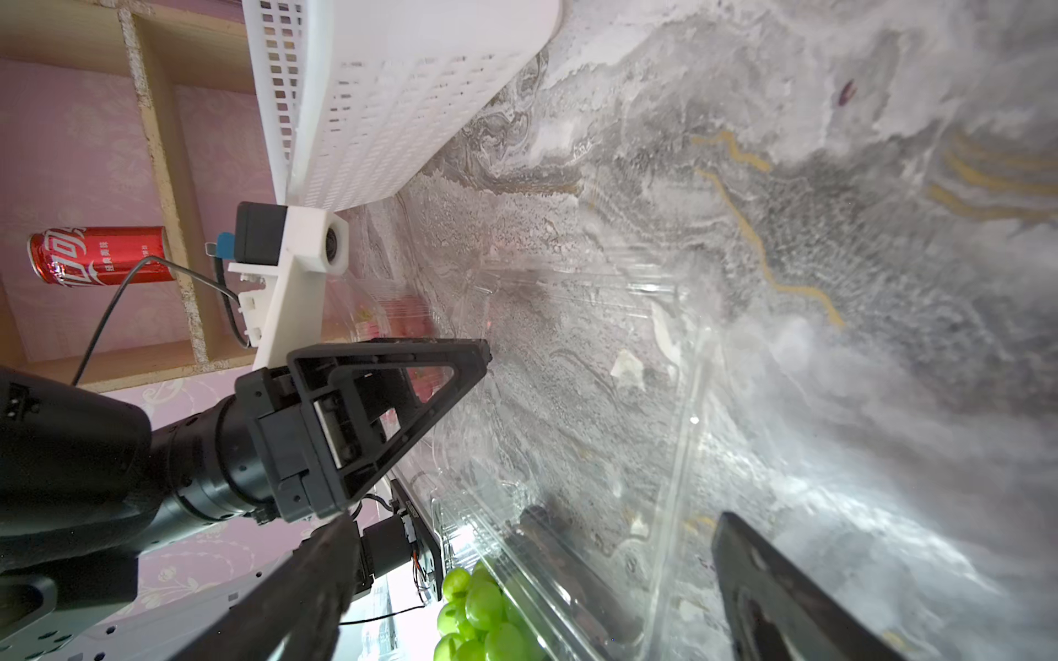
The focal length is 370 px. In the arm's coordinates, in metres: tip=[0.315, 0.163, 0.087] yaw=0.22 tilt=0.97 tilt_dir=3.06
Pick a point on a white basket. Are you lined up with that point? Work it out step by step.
White basket: pixel (387, 74)
Spot straight below the gripper: (701, 441)
Gap right in the image ≈ -0.113 m
Gap up in the image ≈ 0.134 m
Image right, in the arm's axes = (cos(yaw), sin(yaw)) = (cos(0.22), sin(0.22)) = (0.976, 0.218)
Image up, in the arm's axes = (-sin(yaw), cos(yaw)) = (-0.218, 0.976)
Move = gap right × image right + gap up × image up = -0.113 × (0.976, 0.218) + 0.134 × (-0.218, 0.976) = (-0.140, 0.106) m
New position = tip + move = (0.315, 0.163) + (-0.140, 0.106) = (0.175, 0.269) m
Distance to move = √((-0.140)² + 0.106²) = 0.176 m
Lined up (within 0.02 m)? 0.176 ≥ 0.02, so no
